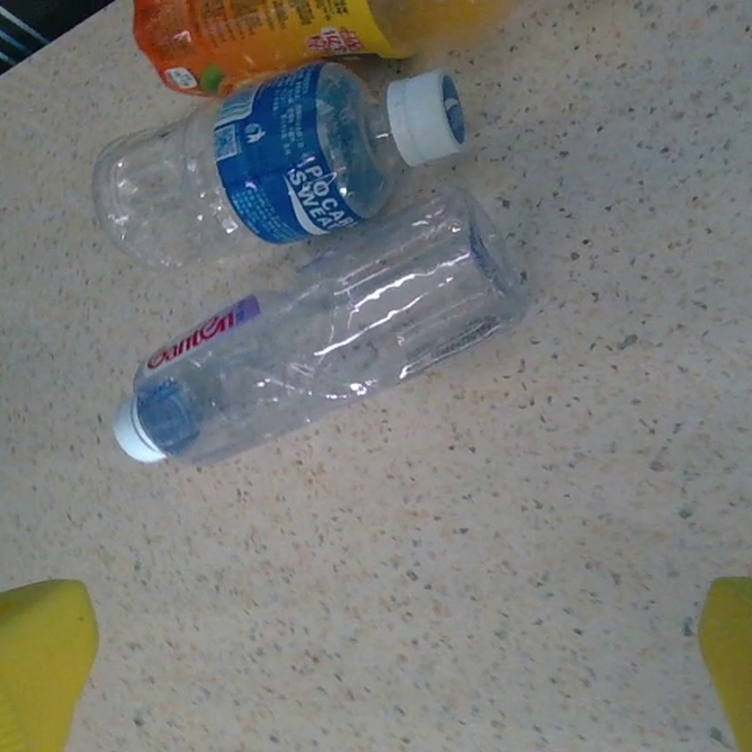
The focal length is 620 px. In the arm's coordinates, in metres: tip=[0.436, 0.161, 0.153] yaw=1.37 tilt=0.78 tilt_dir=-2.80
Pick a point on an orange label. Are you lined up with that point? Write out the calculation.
Orange label: pixel (207, 46)
Spot straight below the gripper: (574, 546)
Error right in the image ≈ -0.133 m
Error up in the image ≈ 0.213 m
Image right, in the arm's axes = (cos(yaw), sin(yaw)) = (cos(1.37), sin(1.37)) = (0.199, 0.980)
Image up, in the arm's axes = (-sin(yaw), cos(yaw)) = (-0.980, 0.199)
Move = error right × image right + error up × image up = -0.133 × (0.199, 0.980) + 0.213 × (-0.980, 0.199) = (-0.235, -0.088) m
Target = tip + move = (0.436, 0.161) + (-0.235, -0.088) = (0.201, 0.073) m
Length of the move = √((-0.235)² + (-0.088)²) = 0.251 m
Lined up (within 0.02 m)? 0.251 ≥ 0.02, so no
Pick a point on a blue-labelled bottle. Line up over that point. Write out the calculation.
Blue-labelled bottle: pixel (292, 160)
Spot straight below the gripper: (574, 546)
Error right in the image ≈ -0.080 m
Error up in the image ≈ 0.138 m
Image right, in the arm's axes = (cos(yaw), sin(yaw)) = (cos(1.37), sin(1.37)) = (0.199, 0.980)
Image up, in the arm's axes = (-sin(yaw), cos(yaw)) = (-0.980, 0.199)
Move = error right × image right + error up × image up = -0.080 × (0.199, 0.980) + 0.138 × (-0.980, 0.199) = (-0.151, -0.051) m
Target = tip + move = (0.436, 0.161) + (-0.151, -0.051) = (0.285, 0.110) m
Length of the move = √((-0.151)² + (-0.051)²) = 0.159 m
Already lined up (within 0.02 m)? 0.159 ≥ 0.02, so no
